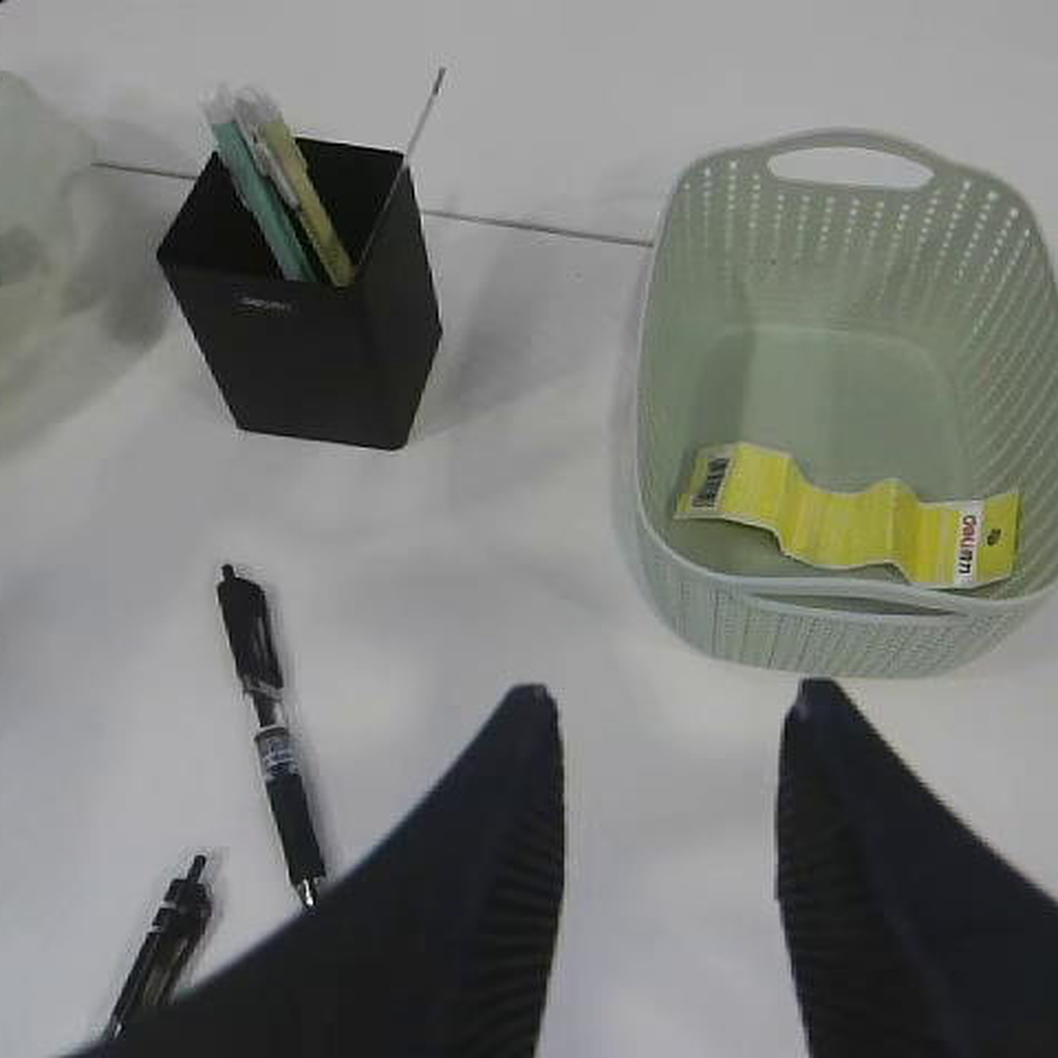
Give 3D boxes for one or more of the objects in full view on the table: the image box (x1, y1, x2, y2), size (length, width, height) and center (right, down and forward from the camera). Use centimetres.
black pen holder: [156, 139, 441, 450], [8.0, 8.0, 10.2], [-8.3, -9.4, 45.7] cm

